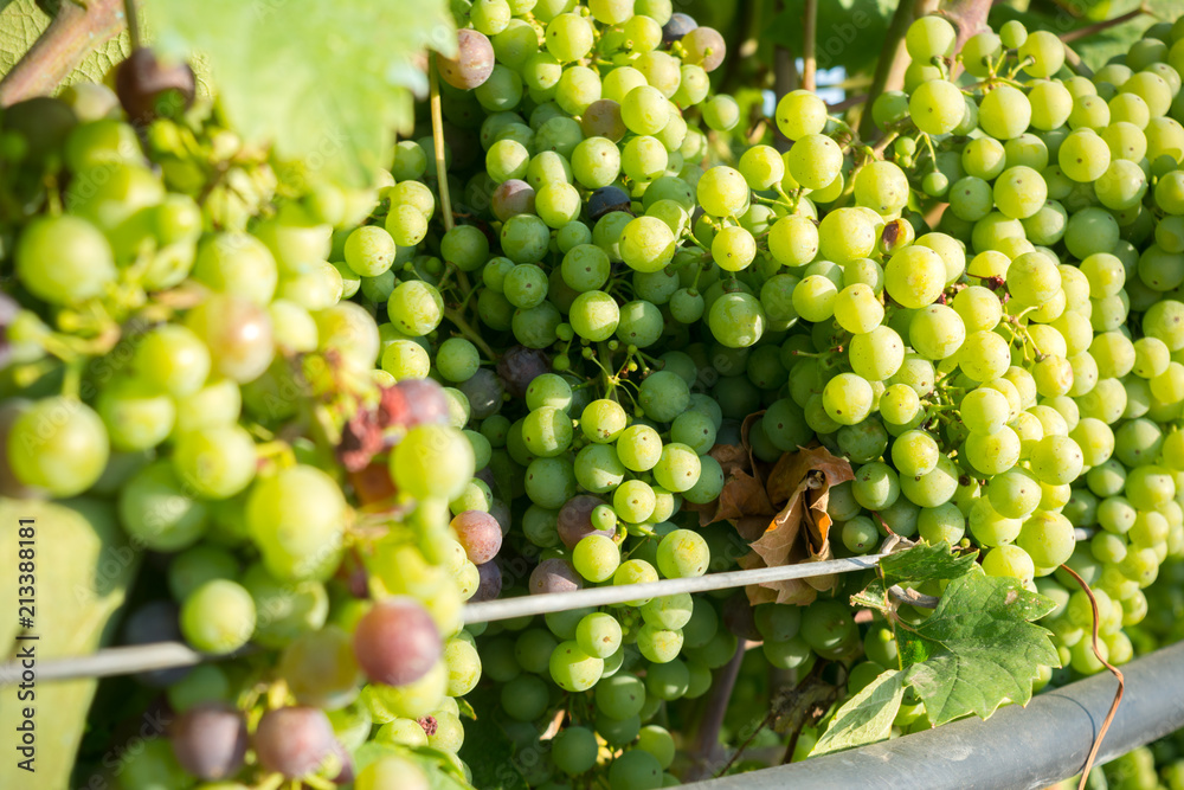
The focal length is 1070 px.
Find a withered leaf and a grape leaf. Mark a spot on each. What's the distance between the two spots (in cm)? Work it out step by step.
Withered leaf: pixel (799, 522), depth ~ 30.3 cm
Grape leaf: pixel (977, 647), depth ~ 28.8 cm
Difference in the image plane ~ 5.5 cm
Depth difference = 30.3 - 28.8 = 1.5 cm
Straight-line distance = sqrt(difference in the image plane**2 + depth difference**2) = sqrt(5.5**2 + 1.5**2) = 5.7 cm
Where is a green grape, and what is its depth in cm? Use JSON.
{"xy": [216, 461], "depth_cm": 17.4}
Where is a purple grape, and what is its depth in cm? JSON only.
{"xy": [397, 642], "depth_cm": 17.8}
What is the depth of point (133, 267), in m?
0.178
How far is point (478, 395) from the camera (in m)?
0.299
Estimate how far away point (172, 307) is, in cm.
17.8
